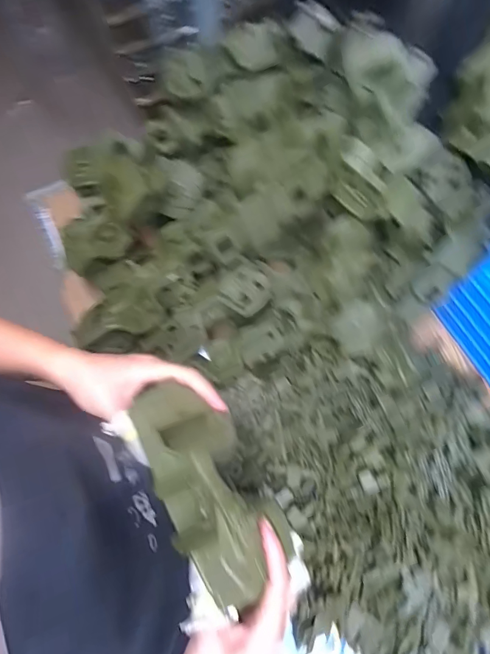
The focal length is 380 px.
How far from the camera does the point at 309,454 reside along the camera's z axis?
1.683ft

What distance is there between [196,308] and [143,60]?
1188mm

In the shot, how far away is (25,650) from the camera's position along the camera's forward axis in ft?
0.579

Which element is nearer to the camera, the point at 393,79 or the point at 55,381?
the point at 55,381

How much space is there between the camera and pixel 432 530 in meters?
0.452

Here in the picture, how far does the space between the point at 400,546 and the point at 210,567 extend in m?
0.309

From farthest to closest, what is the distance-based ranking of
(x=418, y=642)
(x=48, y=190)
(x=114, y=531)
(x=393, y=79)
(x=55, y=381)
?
(x=48, y=190)
(x=393, y=79)
(x=418, y=642)
(x=55, y=381)
(x=114, y=531)

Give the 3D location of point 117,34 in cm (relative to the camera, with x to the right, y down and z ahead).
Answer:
(-39.4, -90.8, 125.9)

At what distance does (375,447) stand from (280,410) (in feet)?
0.444

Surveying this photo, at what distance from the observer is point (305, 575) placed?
28.7 cm

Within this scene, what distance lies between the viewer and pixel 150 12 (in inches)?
47.24

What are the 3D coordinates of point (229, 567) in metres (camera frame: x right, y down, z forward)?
(-0.010, 0.171, 0.261)

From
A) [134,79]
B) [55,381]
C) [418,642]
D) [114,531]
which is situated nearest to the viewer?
[114,531]

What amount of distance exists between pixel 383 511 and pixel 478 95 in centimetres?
60.3

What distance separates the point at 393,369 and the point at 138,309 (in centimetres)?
35.8

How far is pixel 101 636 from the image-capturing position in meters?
0.206

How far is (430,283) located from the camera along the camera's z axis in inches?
20.19

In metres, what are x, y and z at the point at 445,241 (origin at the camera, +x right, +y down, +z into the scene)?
(0.267, -0.111, 0.499)

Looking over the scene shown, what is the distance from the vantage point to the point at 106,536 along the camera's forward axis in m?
0.248

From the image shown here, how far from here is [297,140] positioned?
0.540m

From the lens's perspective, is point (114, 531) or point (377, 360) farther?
point (377, 360)

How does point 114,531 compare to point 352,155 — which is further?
point 352,155

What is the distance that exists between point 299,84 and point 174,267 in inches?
16.51
